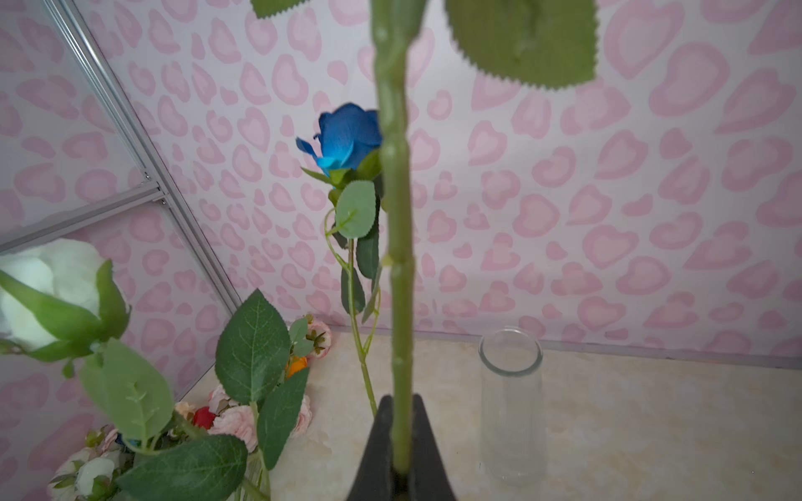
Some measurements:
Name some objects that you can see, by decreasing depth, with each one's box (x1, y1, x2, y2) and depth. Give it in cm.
- pink flower: [308, 320, 332, 359], 63.4 cm
- red flower: [193, 406, 217, 430], 51.1 cm
- pink flower: [208, 384, 239, 413], 50.0 cm
- pink flower: [99, 427, 119, 454], 48.1 cm
- white rose: [75, 457, 115, 496], 42.2 cm
- blue rose: [296, 103, 382, 176], 17.9 cm

